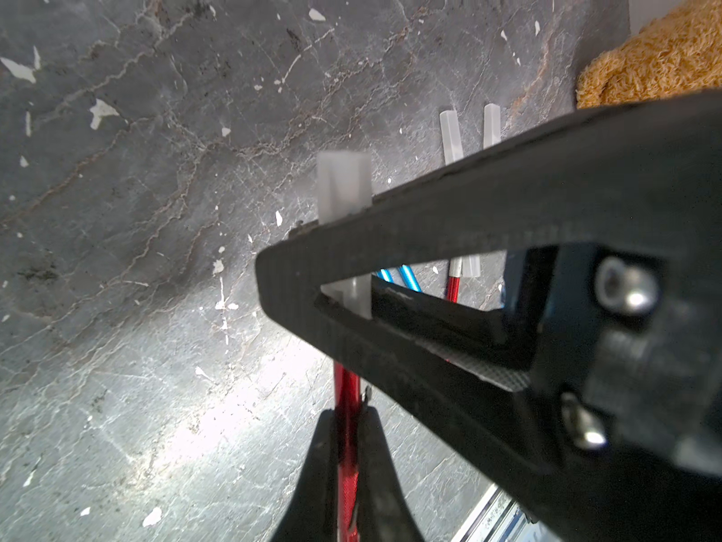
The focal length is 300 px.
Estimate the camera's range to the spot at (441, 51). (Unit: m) ~0.197 m
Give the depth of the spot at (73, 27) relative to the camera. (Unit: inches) ~4.1 in
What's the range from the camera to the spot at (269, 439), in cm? ~16.6 cm
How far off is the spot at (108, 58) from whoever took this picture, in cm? ~11.2 cm
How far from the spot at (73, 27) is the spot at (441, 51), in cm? ~19.1 cm
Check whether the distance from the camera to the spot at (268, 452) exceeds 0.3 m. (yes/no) No
